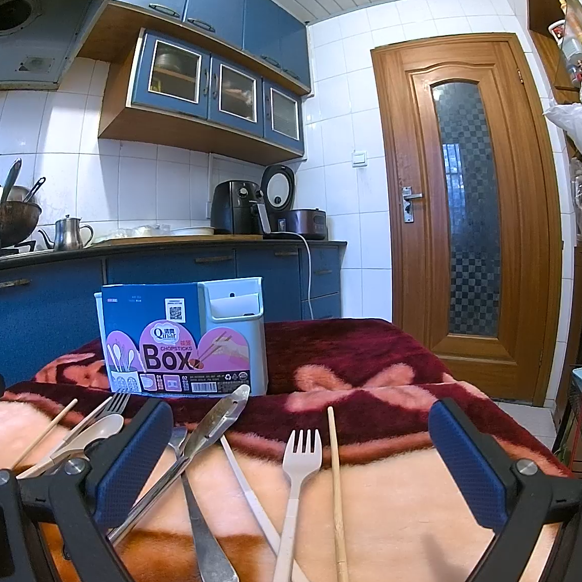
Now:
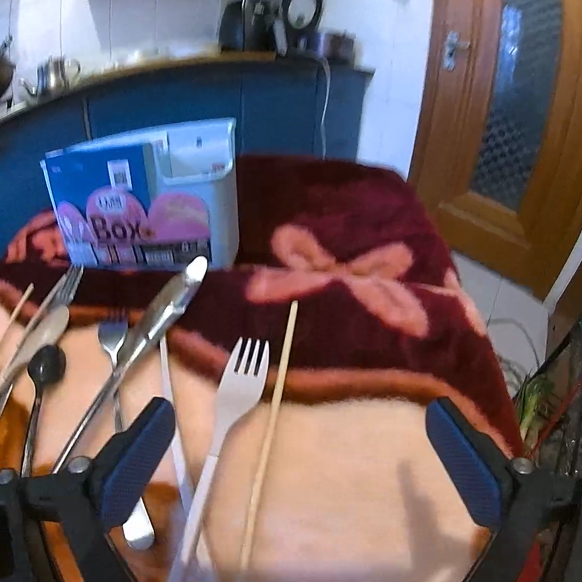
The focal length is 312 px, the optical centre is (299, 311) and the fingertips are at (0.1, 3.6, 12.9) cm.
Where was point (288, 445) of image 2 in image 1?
[354, 491]
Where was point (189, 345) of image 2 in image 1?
[247, 441]
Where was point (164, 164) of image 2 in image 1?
[210, 305]
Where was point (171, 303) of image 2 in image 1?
[225, 414]
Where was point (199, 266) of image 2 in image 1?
[243, 390]
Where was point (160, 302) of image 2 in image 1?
[214, 413]
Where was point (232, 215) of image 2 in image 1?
[264, 354]
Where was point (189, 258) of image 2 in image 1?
[231, 387]
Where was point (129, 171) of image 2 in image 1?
[183, 307]
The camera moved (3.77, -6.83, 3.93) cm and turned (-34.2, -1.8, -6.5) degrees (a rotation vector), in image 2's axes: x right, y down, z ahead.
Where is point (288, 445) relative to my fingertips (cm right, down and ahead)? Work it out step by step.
Match in image 1: (354, 491)
Lens distortion: too large to triangulate
Depth by eye ≈ 15.1 cm
Right of the camera ≈ -0.6 cm
Down from the camera ≈ 7.0 cm
From the fingertips = (right, down, depth) - fingertips = (-0.6, 7.0, 15.1) - (0.1, 3.6, 12.9) = (-0.7, 3.4, 2.2) cm
Is that point where the fingertips would close? no
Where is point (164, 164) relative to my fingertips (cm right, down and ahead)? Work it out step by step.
Match in image 1: (210, 305)
Lens distortion: too large to triangulate
Depth by eye ≈ 20.3 cm
Right of the camera ≈ -10.3 cm
Down from the camera ≈ -11.2 cm
From the fingertips = (right, down, depth) - fingertips = (-10.3, -11.2, 20.3) - (0.1, 3.6, 12.9) = (-10.4, -14.8, 7.4) cm
Is that point where the fingertips would close? no
